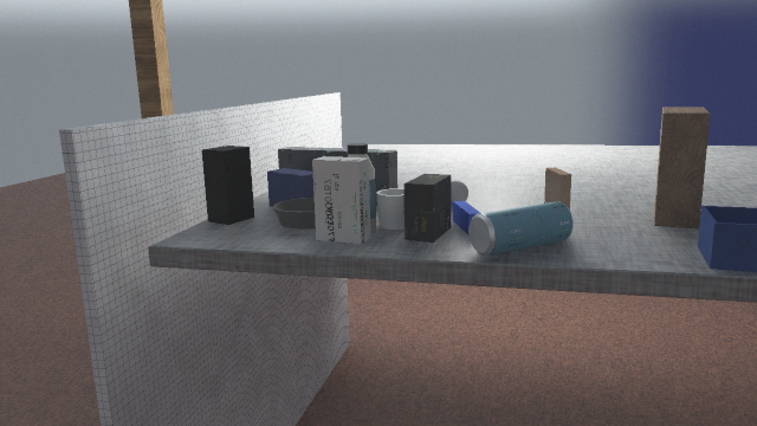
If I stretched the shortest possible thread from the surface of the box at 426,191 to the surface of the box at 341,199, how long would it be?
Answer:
0.049 meters
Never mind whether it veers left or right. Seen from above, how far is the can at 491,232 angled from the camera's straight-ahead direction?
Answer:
63 degrees
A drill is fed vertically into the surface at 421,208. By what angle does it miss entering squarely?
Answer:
90 degrees
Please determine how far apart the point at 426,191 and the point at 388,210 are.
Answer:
0.095 meters
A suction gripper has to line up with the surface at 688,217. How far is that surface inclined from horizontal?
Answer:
90 degrees
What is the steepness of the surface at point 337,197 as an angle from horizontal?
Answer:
90 degrees
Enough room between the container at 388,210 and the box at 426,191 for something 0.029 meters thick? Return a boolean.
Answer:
False
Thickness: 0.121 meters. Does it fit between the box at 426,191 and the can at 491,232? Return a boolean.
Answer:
False
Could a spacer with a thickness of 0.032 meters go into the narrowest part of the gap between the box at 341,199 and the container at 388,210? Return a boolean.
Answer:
True
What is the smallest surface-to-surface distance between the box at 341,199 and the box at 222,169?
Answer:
0.172 meters
